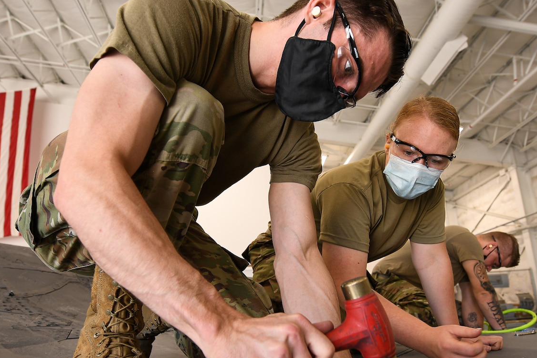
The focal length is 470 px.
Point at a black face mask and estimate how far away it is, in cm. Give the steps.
Pixel: (312, 77)
Opposite edges: (301, 120), (334, 2)
Span in pixels = √((334 − 301)² + (120 − 2)²) = 123 px
True span ≈ 18.5 cm
Distance from the camera = focal length × true span ÷ span in pixels = 470 × 18.5 ÷ 123 = 70.7 cm
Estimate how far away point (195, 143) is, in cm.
64.0
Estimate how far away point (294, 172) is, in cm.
85.8
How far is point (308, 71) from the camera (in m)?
0.704
